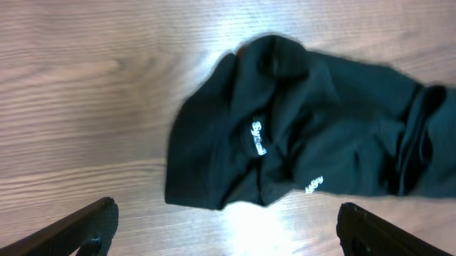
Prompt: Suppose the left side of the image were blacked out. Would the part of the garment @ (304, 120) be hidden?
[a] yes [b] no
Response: b

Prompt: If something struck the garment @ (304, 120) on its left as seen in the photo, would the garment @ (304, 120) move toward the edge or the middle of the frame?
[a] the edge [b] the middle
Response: a

